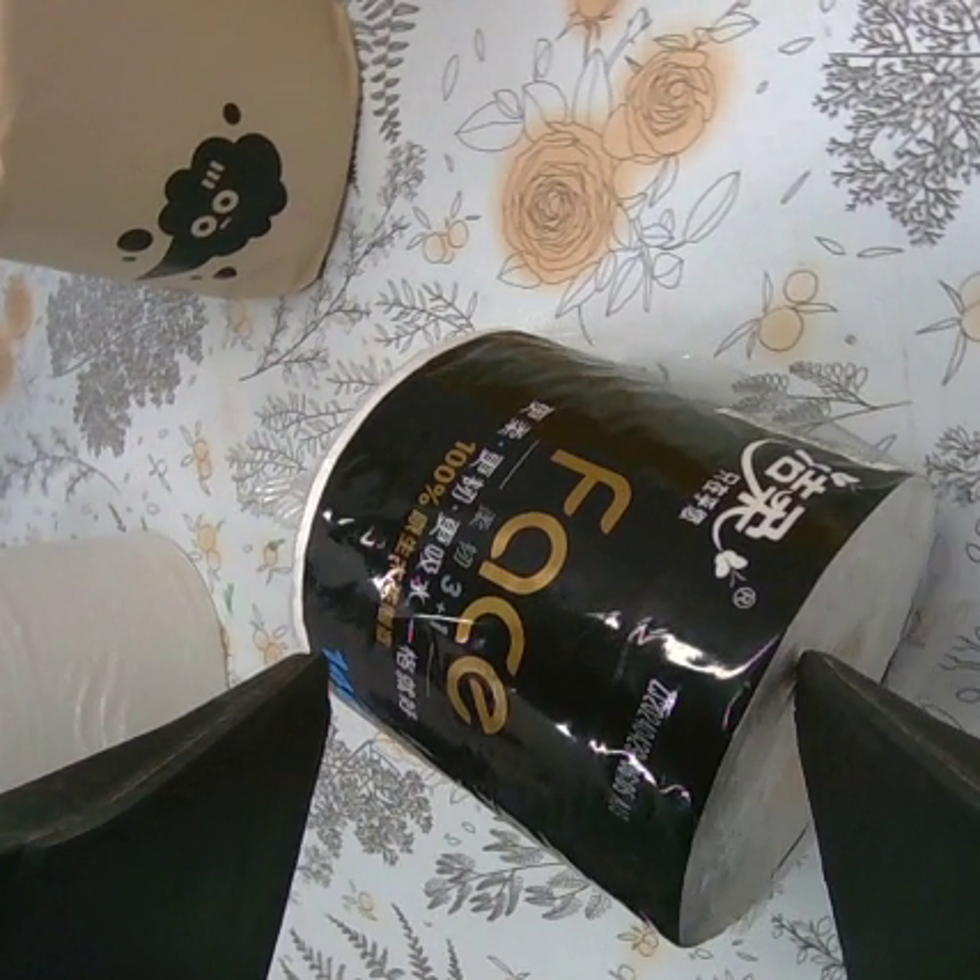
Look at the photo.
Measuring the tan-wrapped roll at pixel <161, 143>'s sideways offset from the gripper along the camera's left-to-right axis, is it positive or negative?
negative

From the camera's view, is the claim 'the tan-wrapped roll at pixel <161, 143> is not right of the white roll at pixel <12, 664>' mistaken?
yes

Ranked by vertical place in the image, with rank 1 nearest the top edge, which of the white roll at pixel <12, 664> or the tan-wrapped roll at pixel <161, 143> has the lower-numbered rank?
the tan-wrapped roll

